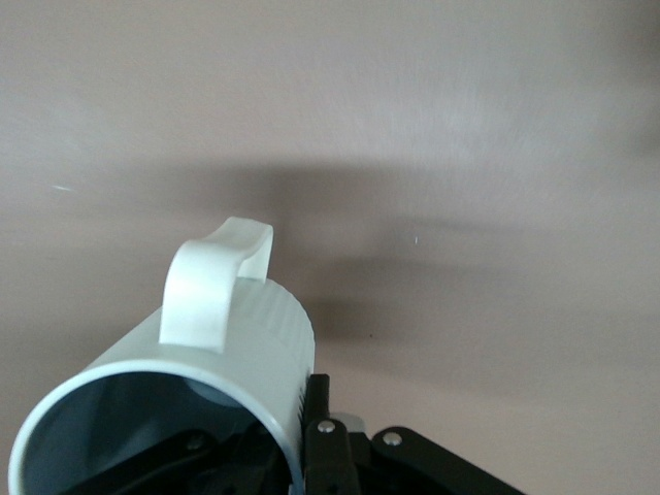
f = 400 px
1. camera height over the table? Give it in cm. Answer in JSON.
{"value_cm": 24.4}
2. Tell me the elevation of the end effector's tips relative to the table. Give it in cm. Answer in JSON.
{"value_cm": 9.9}
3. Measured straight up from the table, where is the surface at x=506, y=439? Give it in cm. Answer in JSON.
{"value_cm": 0.0}
